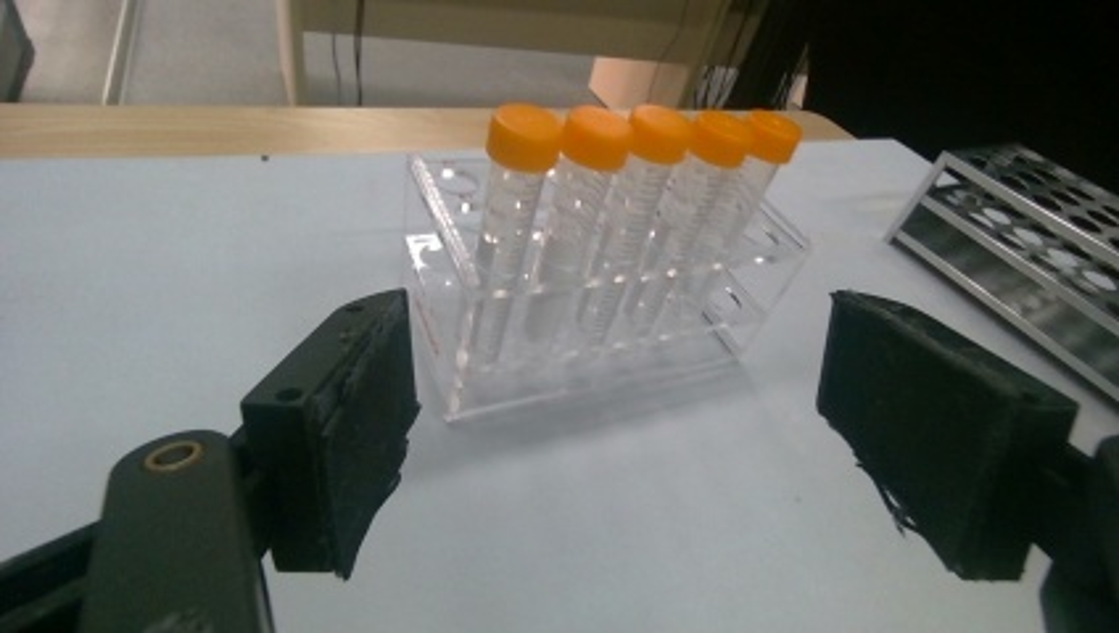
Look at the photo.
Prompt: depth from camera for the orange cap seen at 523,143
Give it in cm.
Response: 15.7 cm.

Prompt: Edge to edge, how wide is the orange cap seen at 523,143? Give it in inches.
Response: 0.8 in.

